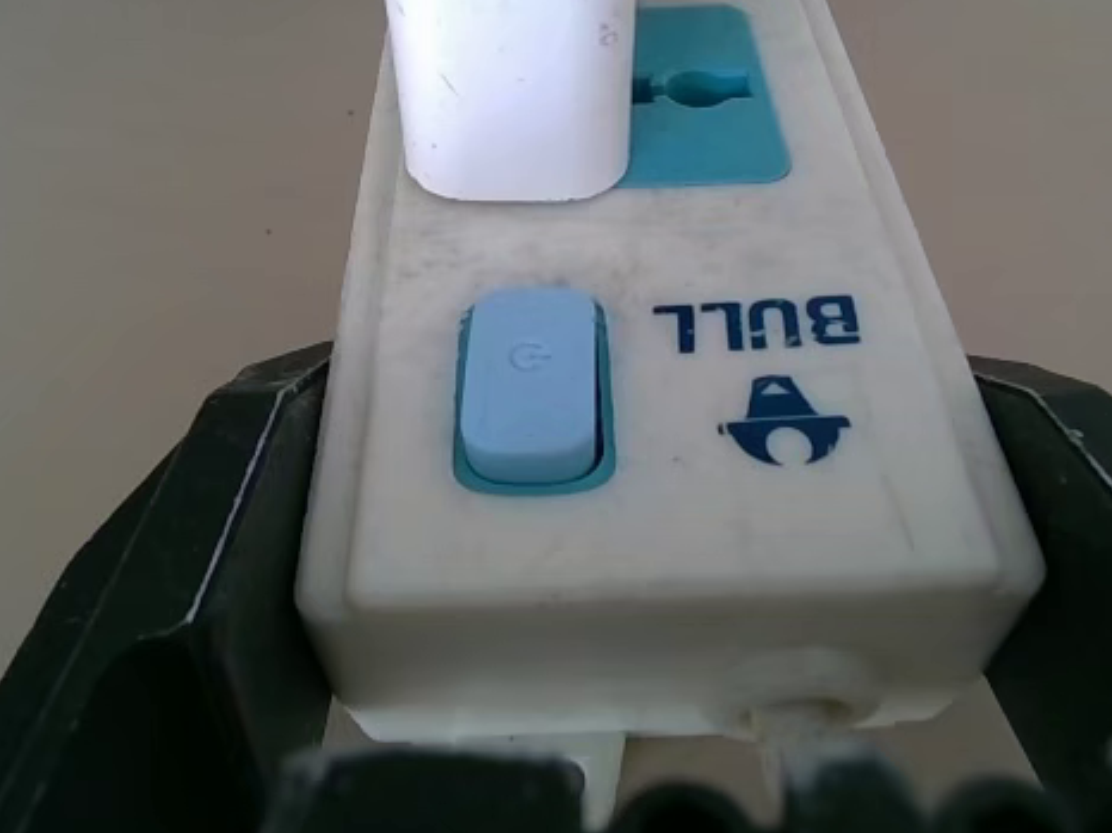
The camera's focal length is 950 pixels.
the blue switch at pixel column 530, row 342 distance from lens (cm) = 7.9
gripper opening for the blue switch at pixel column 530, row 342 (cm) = 1.1
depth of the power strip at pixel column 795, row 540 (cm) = 7.0
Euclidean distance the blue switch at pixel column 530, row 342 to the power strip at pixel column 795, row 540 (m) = 0.026
